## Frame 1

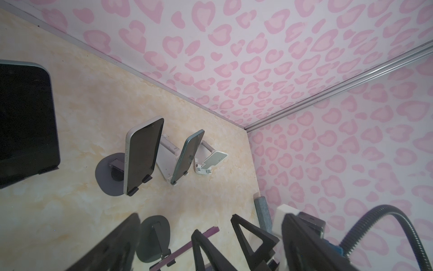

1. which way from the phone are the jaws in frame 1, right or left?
Right
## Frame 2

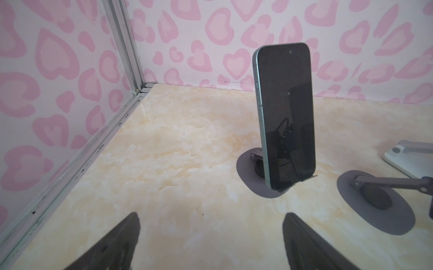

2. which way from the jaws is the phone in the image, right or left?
Right
